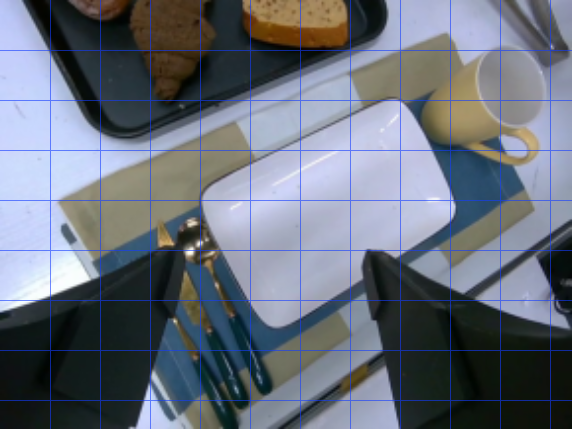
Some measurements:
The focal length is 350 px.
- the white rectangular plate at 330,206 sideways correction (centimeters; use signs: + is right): +5.2
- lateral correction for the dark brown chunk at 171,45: left
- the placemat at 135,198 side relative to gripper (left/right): left
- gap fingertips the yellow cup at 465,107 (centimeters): 28.7
